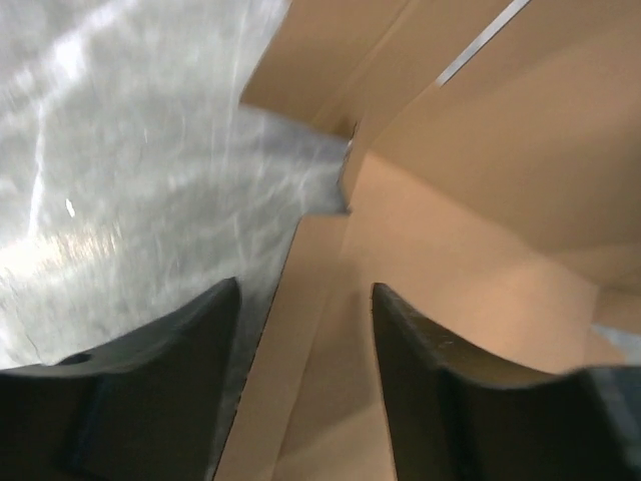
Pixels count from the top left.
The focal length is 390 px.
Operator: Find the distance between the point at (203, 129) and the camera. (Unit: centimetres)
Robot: I'd estimate 16.6 centimetres.
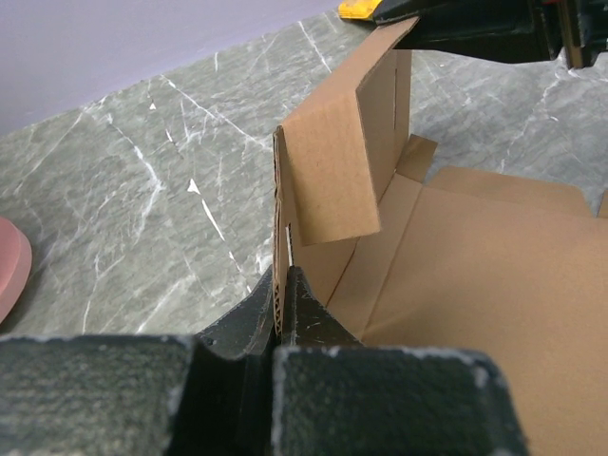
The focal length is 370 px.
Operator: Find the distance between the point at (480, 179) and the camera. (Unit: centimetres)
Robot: I'd estimate 32.5 centimetres.
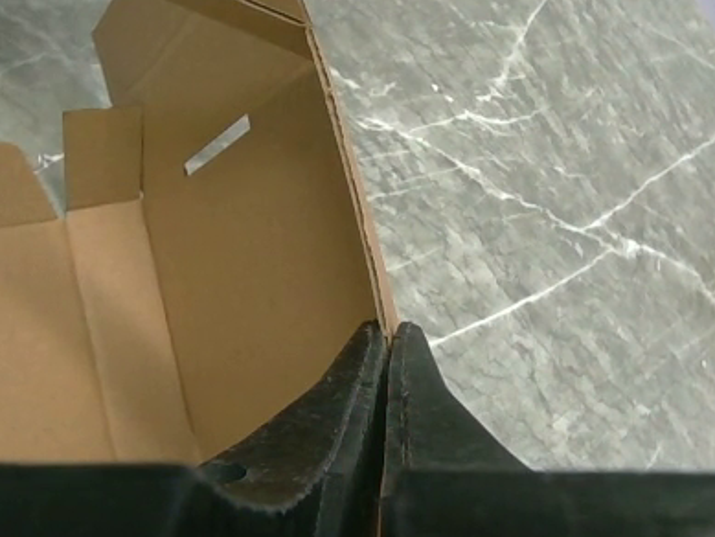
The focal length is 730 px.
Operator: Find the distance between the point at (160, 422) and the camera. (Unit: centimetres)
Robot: I'd estimate 26.0 centimetres.
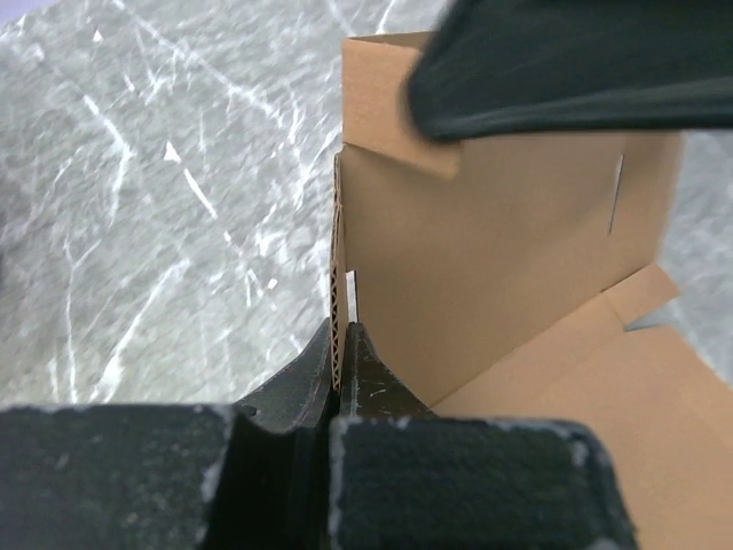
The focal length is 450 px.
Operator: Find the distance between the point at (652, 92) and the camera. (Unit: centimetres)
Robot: I'd estimate 7.3 centimetres.
